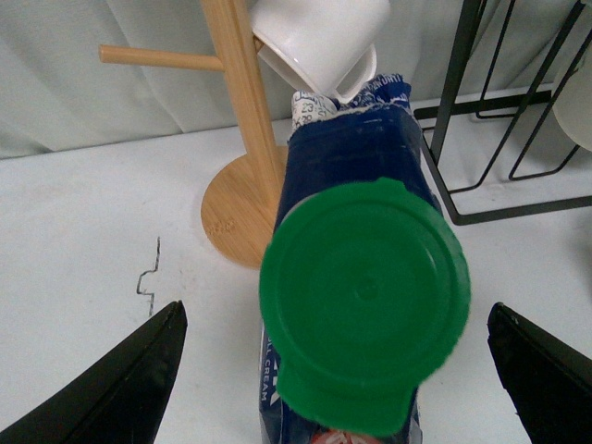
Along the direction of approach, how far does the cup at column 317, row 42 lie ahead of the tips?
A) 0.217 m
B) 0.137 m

B

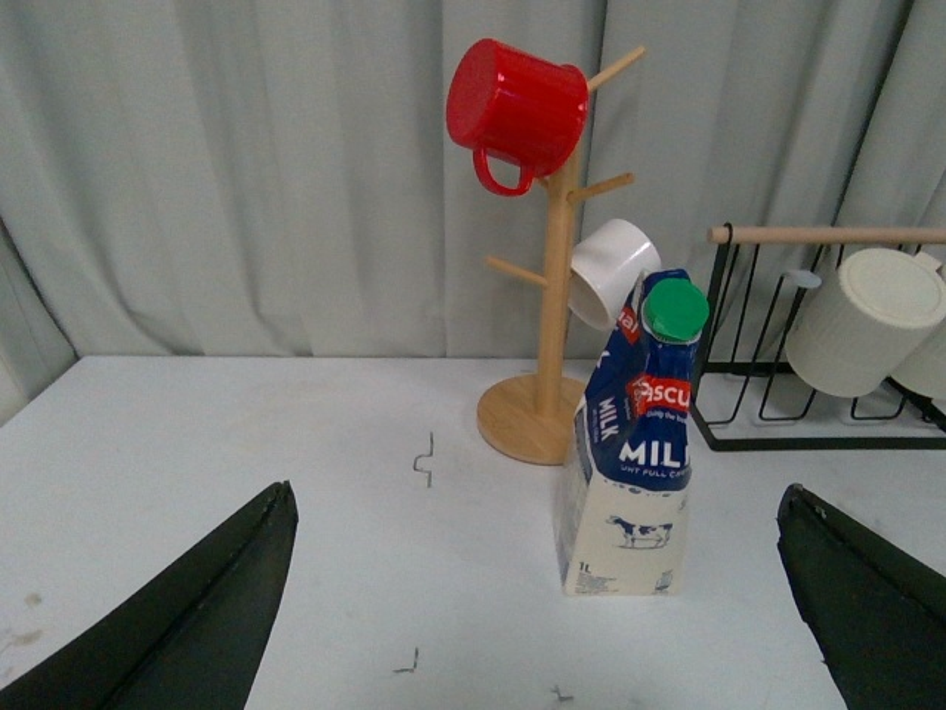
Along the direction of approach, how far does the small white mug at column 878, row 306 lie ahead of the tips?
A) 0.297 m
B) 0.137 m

A

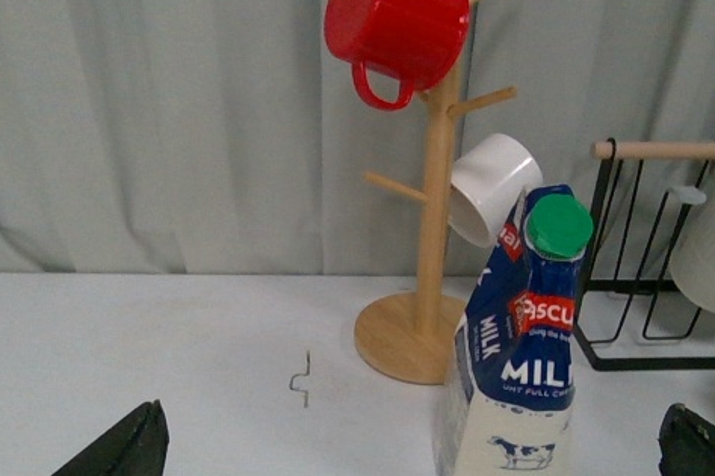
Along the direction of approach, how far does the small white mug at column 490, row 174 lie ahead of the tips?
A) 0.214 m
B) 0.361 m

B

